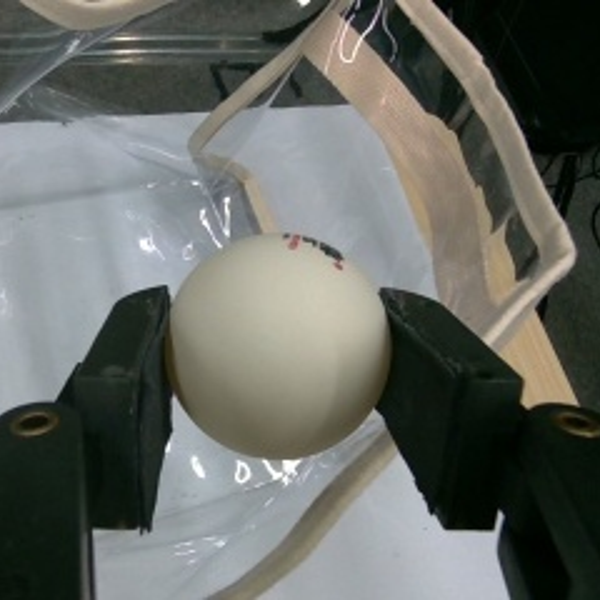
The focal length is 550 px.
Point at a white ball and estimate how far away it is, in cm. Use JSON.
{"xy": [278, 341], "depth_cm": 8.2}
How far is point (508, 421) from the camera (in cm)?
7.2
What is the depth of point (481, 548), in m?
0.341
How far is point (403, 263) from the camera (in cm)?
40.5
